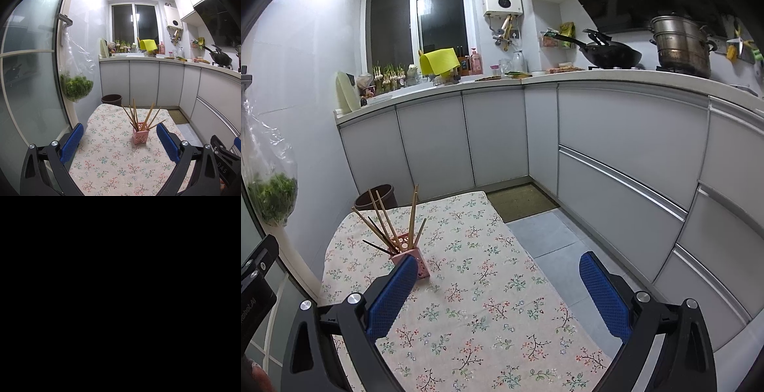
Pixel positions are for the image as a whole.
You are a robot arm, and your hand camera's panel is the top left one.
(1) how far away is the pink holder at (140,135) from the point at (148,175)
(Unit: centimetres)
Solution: 21.0 cm
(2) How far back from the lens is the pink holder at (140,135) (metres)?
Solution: 0.430 m
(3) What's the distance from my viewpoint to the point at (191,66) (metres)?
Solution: 0.859 m
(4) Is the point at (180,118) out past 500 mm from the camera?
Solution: Yes
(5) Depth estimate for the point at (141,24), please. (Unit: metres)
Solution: 1.439 m
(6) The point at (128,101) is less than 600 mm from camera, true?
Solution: No
